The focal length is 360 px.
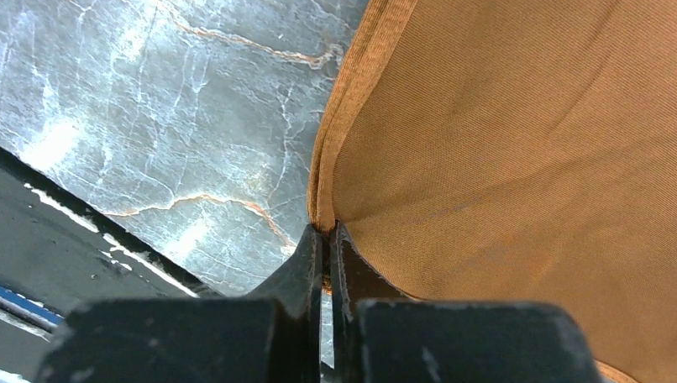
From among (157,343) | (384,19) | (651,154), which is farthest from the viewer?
(651,154)

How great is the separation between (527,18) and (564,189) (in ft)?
0.225

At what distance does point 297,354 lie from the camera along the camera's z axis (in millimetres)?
53

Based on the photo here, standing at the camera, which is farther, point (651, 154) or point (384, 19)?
point (651, 154)

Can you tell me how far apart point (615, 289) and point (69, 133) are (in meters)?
0.240

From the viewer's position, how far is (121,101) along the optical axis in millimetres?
122

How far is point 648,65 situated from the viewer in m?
0.120

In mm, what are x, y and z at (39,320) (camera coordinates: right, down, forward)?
(-141, 61, 167)

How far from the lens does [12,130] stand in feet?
0.412

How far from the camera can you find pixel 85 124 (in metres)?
0.125

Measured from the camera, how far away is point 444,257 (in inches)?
6.27

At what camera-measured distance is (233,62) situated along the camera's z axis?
4.60 inches

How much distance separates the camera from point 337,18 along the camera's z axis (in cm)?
11.2

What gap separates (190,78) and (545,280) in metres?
0.170

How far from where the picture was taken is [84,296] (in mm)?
166

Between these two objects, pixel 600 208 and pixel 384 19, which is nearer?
pixel 384 19

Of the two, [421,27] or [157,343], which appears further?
[421,27]

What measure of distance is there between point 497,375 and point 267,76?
110 millimetres

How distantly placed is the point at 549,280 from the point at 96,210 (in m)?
0.199

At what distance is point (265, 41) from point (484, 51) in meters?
0.070

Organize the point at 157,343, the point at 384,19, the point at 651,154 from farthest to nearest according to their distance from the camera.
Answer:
the point at 651,154 > the point at 384,19 > the point at 157,343

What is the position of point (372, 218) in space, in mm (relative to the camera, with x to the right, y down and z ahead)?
(14, 11, 147)

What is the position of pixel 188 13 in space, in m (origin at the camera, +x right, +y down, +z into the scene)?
(-0.046, -0.054, 0.109)
